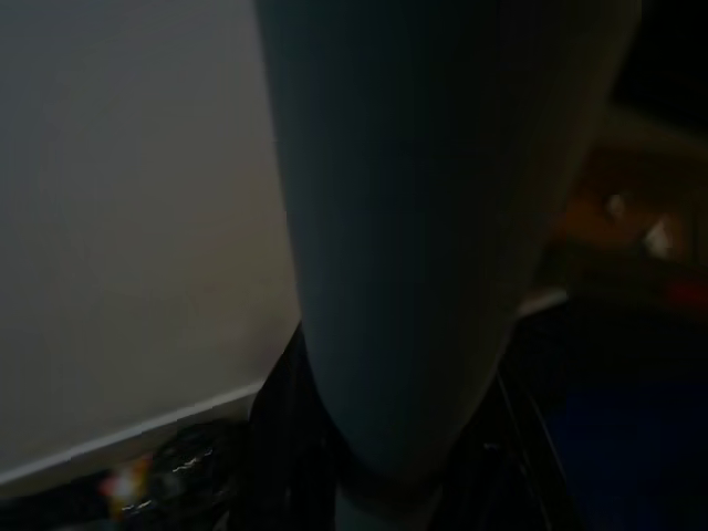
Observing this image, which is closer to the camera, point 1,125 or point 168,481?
point 1,125

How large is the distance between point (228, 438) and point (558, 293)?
706 mm

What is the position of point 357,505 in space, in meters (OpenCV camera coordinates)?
(0.000, 0.041, 0.077)

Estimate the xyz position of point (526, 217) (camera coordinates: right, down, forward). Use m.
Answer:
(0.019, -0.005, 0.051)

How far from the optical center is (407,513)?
7.8cm

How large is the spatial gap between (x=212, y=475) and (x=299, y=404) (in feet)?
2.70

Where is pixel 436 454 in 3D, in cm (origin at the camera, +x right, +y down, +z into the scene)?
(1.2, 2.9, 6.9)

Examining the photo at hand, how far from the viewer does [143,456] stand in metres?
0.82

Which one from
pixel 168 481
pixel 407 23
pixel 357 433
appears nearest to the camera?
pixel 407 23

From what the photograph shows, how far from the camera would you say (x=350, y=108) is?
46 millimetres

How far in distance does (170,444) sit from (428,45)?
0.90m

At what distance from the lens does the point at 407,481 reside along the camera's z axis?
0.07 metres

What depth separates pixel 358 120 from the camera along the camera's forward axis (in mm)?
47

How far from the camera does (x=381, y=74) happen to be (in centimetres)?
4.4

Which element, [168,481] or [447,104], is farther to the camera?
[168,481]

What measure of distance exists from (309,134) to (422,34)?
1.6cm

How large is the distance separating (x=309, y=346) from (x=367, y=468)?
21mm

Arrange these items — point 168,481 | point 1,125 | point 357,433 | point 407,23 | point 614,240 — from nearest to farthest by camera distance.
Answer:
point 407,23 → point 357,433 → point 1,125 → point 168,481 → point 614,240

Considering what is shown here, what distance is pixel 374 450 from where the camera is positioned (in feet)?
0.22

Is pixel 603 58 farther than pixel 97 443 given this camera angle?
No

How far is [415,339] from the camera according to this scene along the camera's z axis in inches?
2.32

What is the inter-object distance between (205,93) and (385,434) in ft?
1.39

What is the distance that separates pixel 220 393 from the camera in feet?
2.65
